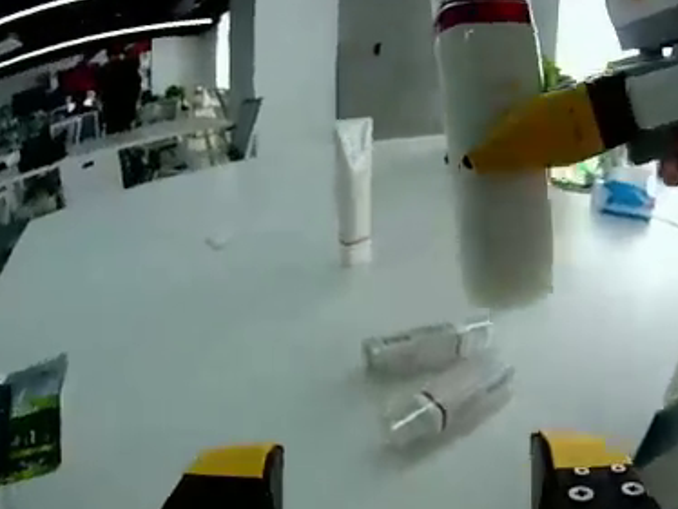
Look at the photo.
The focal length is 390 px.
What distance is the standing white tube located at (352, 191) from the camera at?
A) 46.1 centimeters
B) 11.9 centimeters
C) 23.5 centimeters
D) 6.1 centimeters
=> A) 46.1 centimeters
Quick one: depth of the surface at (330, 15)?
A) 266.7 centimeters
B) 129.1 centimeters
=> A) 266.7 centimeters
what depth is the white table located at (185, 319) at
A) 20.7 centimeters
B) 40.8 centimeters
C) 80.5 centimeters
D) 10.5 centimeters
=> B) 40.8 centimeters
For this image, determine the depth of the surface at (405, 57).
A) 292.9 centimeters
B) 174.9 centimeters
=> A) 292.9 centimeters
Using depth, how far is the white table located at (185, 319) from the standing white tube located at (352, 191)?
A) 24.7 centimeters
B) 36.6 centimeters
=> A) 24.7 centimeters
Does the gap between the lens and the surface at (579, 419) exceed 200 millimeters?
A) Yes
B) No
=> A) Yes
